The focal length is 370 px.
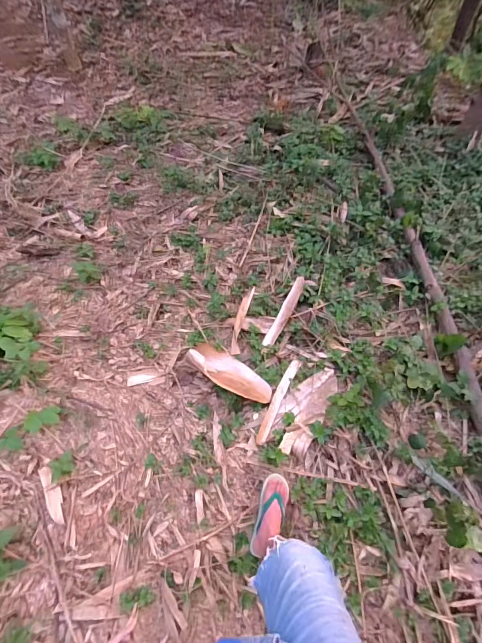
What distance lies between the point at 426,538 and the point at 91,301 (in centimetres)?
173.9

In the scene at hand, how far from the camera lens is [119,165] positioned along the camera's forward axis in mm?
2342

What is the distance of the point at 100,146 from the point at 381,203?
180.2cm

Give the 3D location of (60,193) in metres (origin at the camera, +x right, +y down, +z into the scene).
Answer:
(-1.080, -0.767, 2.212)

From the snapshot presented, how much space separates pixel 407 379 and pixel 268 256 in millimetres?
906

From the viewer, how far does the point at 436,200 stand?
7.387ft

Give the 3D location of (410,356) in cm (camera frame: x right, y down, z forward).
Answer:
(72.8, 15.1, 159.2)

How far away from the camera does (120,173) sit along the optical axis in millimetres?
2315

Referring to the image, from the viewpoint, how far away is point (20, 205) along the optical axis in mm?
2168

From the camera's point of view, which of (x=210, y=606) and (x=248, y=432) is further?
(x=248, y=432)

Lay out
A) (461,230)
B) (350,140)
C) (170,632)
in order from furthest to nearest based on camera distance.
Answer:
(350,140) → (461,230) → (170,632)

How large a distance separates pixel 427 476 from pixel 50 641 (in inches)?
54.81

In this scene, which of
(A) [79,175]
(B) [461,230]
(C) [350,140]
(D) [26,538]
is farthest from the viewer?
(C) [350,140]

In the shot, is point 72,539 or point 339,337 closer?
point 72,539

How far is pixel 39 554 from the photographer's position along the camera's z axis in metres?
1.291

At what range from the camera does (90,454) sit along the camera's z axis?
1.466 m

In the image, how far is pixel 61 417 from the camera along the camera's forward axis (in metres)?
1.509

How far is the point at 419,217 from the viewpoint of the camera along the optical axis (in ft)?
6.672

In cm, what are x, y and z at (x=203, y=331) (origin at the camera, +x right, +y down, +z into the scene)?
(-17.6, 4.6, 173.7)

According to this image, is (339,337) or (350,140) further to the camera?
(350,140)

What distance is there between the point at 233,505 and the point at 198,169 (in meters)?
1.939

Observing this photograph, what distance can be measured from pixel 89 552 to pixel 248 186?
1979 millimetres

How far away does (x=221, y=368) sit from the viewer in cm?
163.1
